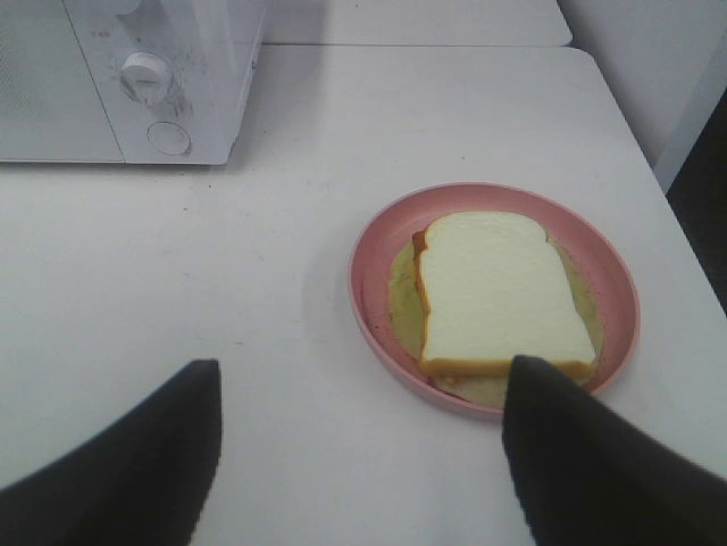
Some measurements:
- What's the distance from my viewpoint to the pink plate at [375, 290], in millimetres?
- Around 437 millimetres.
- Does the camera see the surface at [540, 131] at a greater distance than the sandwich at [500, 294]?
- Yep.
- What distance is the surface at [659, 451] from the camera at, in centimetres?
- Around 8.3 centimetres.
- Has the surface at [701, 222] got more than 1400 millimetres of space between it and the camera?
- Nope.
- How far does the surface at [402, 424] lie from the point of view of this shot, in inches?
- Around 14.6 inches.
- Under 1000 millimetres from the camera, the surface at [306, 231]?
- Yep.
